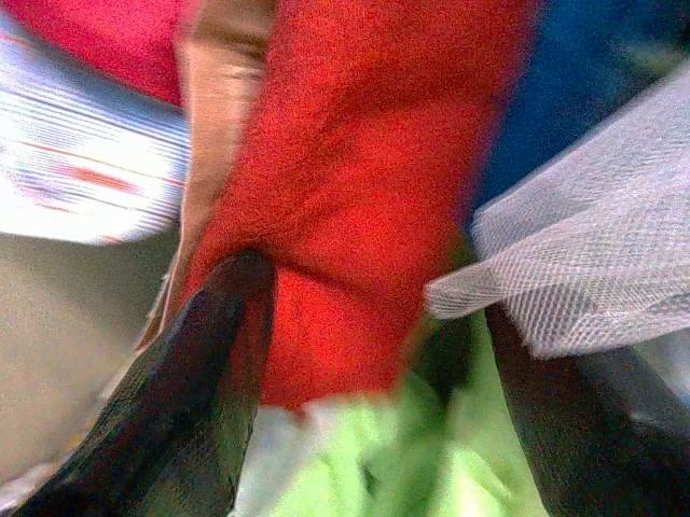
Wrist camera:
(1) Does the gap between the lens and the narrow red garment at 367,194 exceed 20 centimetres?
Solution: Nope
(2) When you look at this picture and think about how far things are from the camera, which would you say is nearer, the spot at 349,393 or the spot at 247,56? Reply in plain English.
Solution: Weighing the spot at 349,393 against the spot at 247,56 for camera distance, the nearer is the spot at 247,56.
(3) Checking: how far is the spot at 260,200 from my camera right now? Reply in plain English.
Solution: The distance between the camera and the spot at 260,200 comes out to 9.4 centimetres.
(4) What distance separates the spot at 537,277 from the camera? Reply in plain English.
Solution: From where the picture was taken, the spot at 537,277 is about 7.1 centimetres away.
